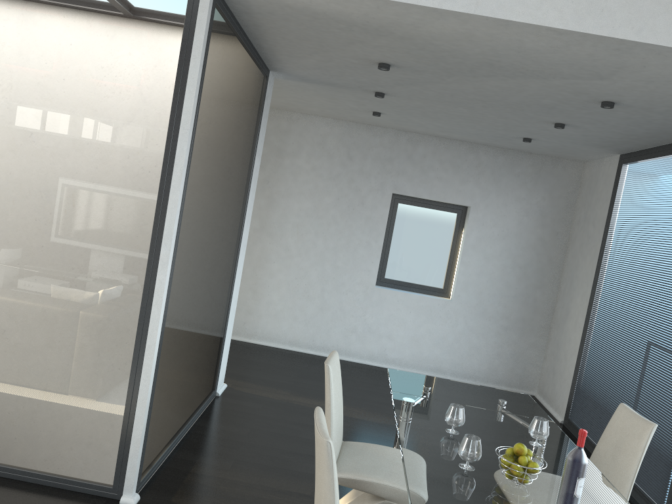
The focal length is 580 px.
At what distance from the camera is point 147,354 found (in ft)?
9.87

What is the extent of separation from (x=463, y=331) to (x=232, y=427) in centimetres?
331

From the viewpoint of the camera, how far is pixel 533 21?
105 inches

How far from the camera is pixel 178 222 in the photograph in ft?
9.91

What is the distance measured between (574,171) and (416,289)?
2.21 m

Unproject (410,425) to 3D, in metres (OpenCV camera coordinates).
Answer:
(0.36, 0.84, 2.83)

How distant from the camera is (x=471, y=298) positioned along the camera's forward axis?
21.8 feet

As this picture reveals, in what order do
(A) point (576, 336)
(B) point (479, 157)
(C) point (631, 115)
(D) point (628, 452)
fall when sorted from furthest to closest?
(B) point (479, 157), (A) point (576, 336), (C) point (631, 115), (D) point (628, 452)

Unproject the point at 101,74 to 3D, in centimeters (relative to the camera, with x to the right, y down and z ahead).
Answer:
(-118, -89, 293)

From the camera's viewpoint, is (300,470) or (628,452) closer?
(628,452)

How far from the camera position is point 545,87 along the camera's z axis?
3.71 metres

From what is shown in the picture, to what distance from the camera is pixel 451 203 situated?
6630 mm

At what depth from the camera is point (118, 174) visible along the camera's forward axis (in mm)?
2957

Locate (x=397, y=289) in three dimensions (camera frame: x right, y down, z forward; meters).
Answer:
(0.73, 0.44, 6.89)

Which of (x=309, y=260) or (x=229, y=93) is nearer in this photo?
(x=229, y=93)

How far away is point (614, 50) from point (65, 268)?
2.95 m

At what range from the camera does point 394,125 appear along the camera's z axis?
625cm

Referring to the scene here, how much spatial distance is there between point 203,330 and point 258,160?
159 cm

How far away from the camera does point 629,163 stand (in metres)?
5.39

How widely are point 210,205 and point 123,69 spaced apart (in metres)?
0.97

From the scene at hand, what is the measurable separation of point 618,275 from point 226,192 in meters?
3.56

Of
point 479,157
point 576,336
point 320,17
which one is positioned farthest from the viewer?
point 479,157

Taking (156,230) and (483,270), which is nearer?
(156,230)
